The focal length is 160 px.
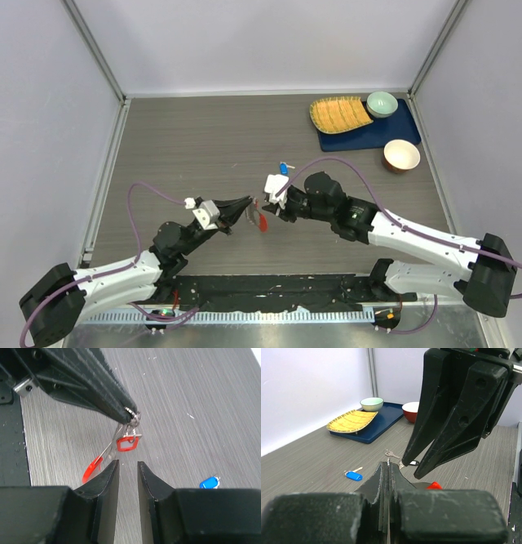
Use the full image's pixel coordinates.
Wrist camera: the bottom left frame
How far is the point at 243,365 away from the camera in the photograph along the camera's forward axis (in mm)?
501

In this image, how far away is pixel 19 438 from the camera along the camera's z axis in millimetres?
299

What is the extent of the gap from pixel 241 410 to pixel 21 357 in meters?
0.51

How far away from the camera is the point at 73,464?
0.31 m

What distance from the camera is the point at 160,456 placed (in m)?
0.35

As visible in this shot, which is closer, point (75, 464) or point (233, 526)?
point (233, 526)

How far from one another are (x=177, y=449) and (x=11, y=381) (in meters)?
0.32

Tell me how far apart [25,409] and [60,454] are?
0.386 feet

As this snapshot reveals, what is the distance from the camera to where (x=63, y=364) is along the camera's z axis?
10.3 centimetres

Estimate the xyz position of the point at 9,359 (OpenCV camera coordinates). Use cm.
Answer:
(-9.5, -6.7, 12.4)

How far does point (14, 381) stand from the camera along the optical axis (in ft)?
0.43

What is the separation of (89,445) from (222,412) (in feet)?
1.18

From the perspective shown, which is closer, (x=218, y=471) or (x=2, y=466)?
(x=2, y=466)

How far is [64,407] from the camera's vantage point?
33.6cm

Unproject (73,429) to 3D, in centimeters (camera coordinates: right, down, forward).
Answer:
(-11.9, -3.4, 32.7)

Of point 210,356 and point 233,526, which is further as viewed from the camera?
point 210,356

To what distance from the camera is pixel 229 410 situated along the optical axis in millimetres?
435
